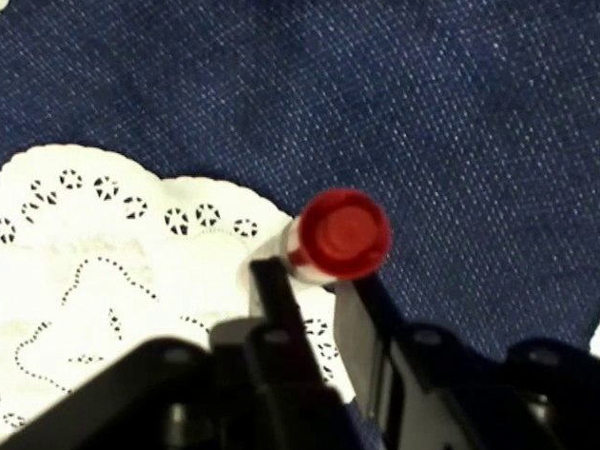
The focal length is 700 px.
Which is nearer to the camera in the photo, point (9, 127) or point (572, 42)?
point (572, 42)

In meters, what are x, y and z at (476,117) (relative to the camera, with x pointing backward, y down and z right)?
(-0.286, -0.042, 0.067)

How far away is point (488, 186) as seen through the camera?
30.3cm

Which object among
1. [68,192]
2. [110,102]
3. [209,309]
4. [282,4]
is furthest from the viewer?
[209,309]

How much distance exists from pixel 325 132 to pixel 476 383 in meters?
0.19

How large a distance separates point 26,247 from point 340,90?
173 millimetres

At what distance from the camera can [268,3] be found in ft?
0.86

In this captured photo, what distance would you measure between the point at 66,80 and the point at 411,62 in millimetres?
139

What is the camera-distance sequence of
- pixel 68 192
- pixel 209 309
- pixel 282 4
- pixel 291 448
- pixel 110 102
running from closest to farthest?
1. pixel 291 448
2. pixel 282 4
3. pixel 110 102
4. pixel 68 192
5. pixel 209 309

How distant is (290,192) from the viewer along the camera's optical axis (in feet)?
1.01

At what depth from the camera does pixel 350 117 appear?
0.29 meters

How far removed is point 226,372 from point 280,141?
18.2 cm

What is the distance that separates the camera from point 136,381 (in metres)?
0.11

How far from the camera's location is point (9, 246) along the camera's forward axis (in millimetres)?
333

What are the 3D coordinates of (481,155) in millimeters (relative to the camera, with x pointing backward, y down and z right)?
(-295, -28, 71)

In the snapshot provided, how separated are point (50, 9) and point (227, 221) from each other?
118 mm

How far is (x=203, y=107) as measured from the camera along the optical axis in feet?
0.94

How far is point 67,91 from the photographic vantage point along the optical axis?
0.939 feet

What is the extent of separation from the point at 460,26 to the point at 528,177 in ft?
0.23

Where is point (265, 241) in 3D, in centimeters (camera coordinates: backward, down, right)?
(-31.8, 0.7, -1.6)

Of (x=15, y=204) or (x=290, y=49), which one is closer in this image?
(x=290, y=49)

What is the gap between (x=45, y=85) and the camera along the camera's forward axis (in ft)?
0.93

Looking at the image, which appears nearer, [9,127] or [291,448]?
[291,448]
